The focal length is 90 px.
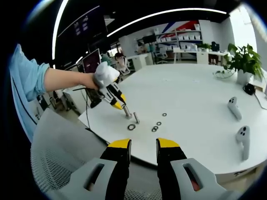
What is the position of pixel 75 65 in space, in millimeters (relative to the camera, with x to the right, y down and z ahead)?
(-4114, -2227, 4253)

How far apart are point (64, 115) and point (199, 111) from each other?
3836 millimetres

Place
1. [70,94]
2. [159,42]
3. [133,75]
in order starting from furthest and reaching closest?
[159,42] > [70,94] > [133,75]

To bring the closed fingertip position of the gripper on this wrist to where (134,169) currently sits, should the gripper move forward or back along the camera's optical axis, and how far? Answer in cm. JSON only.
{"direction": "forward", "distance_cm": 8.8}

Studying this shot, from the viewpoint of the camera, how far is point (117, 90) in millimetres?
370

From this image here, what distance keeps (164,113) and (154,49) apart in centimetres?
407.7

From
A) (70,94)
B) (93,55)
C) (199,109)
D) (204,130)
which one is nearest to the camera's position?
(204,130)

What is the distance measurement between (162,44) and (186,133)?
554.3 cm

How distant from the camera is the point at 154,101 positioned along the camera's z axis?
0.483 metres

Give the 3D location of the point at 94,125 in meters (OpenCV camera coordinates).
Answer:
(-0.259, 0.144, 0.439)

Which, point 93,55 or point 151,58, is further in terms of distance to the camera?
point 151,58

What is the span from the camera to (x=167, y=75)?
76.1 cm

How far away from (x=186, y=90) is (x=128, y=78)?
675 mm

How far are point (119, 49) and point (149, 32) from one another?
257.6 cm

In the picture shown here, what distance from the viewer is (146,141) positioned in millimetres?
294

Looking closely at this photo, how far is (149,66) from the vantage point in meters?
1.291

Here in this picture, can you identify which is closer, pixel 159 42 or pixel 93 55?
pixel 93 55

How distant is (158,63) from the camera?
13.651ft

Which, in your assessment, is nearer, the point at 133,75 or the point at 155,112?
the point at 155,112

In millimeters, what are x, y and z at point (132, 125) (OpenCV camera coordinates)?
(-31, 111, 377)

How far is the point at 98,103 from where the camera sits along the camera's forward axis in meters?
0.649

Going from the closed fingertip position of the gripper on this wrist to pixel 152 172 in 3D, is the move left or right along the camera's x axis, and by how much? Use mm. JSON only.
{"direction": "right", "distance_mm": 24}

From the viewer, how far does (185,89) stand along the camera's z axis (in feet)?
1.653

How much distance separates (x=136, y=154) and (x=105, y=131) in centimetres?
20.4

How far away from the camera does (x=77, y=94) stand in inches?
70.76

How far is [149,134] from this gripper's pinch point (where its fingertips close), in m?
0.203

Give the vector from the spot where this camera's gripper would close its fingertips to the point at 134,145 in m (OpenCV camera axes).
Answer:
(-0.029, 0.107, 0.163)
